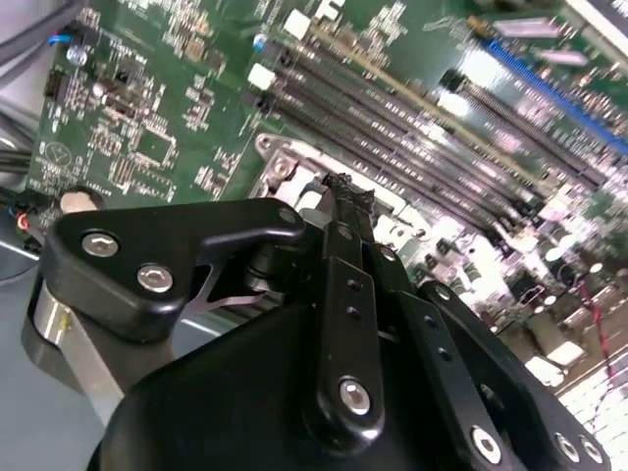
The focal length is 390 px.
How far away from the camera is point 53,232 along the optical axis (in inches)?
2.76

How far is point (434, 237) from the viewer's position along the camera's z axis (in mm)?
209

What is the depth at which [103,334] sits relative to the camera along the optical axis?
2.73 inches

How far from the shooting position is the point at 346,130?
0.586 ft

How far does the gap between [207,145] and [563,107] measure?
0.162 metres

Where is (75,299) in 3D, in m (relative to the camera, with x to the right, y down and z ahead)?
(-0.043, 0.012, 0.070)

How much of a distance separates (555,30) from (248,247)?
0.333ft

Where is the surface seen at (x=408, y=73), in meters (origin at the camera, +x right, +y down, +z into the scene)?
(0.042, -0.069, 0.167)

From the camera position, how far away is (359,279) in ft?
0.314

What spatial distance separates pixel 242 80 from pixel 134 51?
4.7cm

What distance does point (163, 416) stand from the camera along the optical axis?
5.4 centimetres

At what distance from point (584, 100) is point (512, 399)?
0.120 m

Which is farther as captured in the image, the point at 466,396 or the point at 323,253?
the point at 323,253

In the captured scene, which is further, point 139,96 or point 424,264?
point 424,264

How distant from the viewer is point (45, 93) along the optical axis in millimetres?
171

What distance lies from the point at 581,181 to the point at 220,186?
174 mm

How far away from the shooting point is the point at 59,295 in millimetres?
71

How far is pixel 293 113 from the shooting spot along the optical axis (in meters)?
0.174

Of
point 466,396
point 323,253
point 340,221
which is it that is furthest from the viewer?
point 340,221

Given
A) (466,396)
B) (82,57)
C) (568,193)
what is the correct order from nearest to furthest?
1. (466,396)
2. (82,57)
3. (568,193)

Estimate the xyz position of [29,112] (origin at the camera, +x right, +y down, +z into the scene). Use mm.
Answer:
(-142, -61, 193)

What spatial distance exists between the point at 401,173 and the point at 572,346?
137 mm

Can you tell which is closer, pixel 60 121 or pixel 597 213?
pixel 60 121
